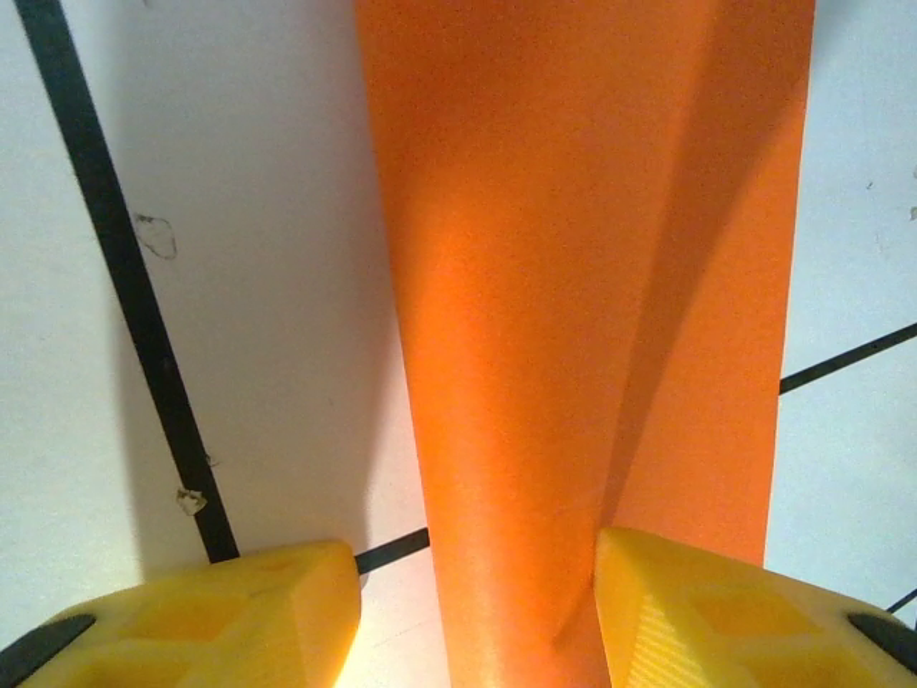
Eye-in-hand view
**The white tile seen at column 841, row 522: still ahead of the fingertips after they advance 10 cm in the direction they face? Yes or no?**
no

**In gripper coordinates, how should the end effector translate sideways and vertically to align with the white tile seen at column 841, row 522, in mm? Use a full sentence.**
The sideways and vertical offset from the gripper's axis to the white tile seen at column 841, row 522 is 106 mm to the right and 41 mm down.

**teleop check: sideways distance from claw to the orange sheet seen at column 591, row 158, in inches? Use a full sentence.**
Relative to the jaws, the side-to-side position of the orange sheet seen at column 591, row 158 is 0.7 in to the right.

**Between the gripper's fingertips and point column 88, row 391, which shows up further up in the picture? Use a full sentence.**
In the picture, point column 88, row 391 appears further up.

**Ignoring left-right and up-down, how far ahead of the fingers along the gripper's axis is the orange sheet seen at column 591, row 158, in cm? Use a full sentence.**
For the fingertips to be even with the orange sheet seen at column 591, row 158, the arm must advance 2.0 cm.

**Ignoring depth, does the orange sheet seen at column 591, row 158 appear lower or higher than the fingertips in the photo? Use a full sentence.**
In the photo, the orange sheet seen at column 591, row 158 appears higher than the fingertips.

